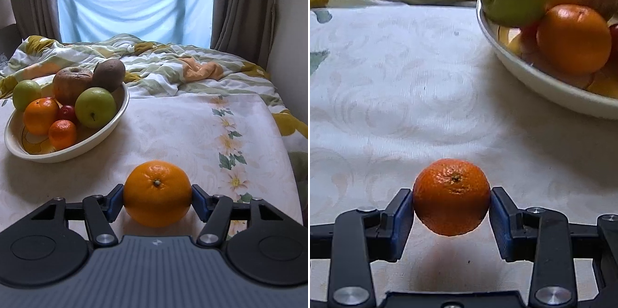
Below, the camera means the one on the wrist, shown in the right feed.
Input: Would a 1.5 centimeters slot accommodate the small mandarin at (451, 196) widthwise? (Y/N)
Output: N
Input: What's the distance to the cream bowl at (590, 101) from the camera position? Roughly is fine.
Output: 19 centimeters
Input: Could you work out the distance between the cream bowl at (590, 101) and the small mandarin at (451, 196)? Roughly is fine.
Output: 11 centimeters
